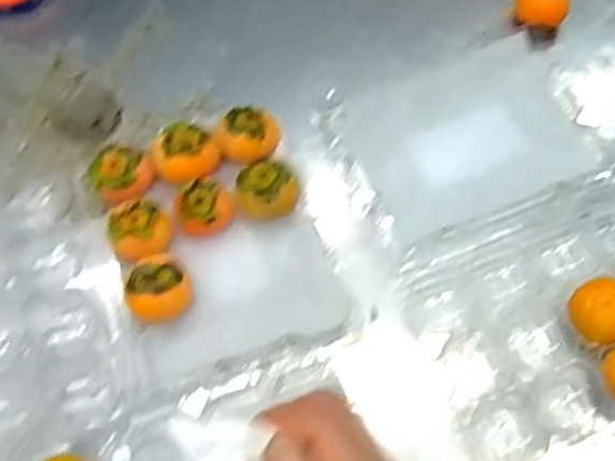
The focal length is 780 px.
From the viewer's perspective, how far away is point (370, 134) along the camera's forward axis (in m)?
0.680

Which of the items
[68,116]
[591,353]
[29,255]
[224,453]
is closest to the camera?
[224,453]

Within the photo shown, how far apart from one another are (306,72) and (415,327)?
0.871 ft

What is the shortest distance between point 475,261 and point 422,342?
8.2 cm

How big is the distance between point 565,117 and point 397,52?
166 mm

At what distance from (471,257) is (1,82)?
0.447m

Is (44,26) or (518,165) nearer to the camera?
(518,165)

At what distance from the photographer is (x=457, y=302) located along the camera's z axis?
2.013 feet

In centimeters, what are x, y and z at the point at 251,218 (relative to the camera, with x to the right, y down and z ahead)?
(-4.5, -1.0, 64.7)

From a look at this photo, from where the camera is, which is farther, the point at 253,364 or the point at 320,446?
the point at 253,364

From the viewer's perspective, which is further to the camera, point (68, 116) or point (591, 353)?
point (68, 116)

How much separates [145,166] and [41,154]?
0.105 metres

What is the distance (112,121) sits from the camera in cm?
70.7

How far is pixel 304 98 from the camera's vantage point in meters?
0.706

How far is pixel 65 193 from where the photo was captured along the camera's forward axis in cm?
67.2

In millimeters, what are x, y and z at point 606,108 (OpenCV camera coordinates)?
(268, -109, 678)

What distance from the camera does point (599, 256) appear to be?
621 mm

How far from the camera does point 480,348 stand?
1.959 ft

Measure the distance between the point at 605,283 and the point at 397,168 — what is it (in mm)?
196

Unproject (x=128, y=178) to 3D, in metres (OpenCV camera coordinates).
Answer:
(-0.143, -0.042, 0.645)

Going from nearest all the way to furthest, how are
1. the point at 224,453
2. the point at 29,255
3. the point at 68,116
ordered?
the point at 224,453, the point at 29,255, the point at 68,116

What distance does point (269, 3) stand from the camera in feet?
2.466

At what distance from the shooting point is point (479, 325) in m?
0.605
